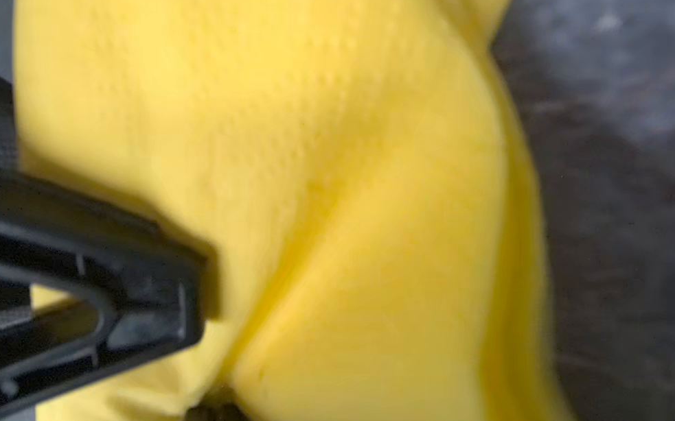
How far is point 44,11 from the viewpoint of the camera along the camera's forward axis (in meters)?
0.06

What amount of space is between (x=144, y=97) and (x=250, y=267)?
2.8 cm

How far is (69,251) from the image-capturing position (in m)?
0.06

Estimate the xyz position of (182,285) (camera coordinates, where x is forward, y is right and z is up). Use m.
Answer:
(0.064, -0.023, -0.010)

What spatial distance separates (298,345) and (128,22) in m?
0.05

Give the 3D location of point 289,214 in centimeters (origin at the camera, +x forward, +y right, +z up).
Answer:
(6.4, -0.7, 0.0)

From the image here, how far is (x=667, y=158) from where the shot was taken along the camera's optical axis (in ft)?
0.17

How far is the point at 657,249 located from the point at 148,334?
0.06 meters

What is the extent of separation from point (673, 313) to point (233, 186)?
49 mm

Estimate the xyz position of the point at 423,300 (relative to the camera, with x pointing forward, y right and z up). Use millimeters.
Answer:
(63, 10, -10)

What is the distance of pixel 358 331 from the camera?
6.8 centimetres

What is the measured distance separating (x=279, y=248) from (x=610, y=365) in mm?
39

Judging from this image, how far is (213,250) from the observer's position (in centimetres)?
6.9

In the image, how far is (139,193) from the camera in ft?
0.22

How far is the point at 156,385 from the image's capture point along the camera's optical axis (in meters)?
0.09

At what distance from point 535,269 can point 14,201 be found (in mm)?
63

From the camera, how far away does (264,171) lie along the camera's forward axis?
0.203ft

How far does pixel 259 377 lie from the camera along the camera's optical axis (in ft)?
0.26
